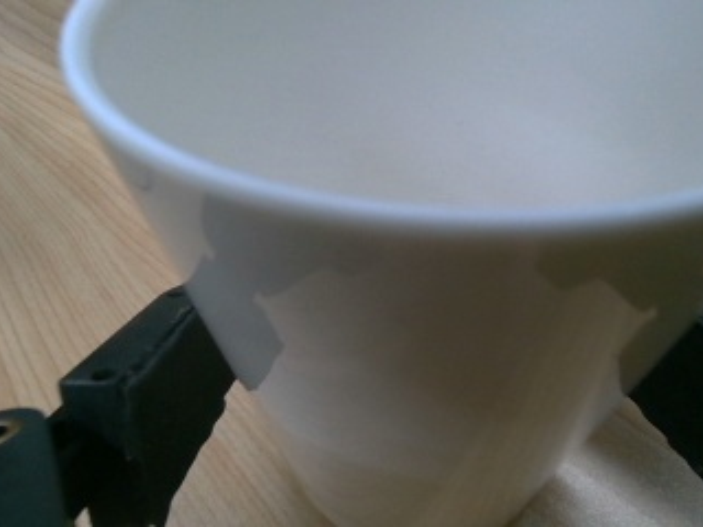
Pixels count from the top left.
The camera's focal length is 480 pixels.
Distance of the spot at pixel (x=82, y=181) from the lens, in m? 0.199 m
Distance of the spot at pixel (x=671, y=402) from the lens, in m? 0.075 m
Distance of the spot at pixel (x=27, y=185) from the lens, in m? 0.199 m
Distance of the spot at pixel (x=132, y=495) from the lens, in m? 0.067 m
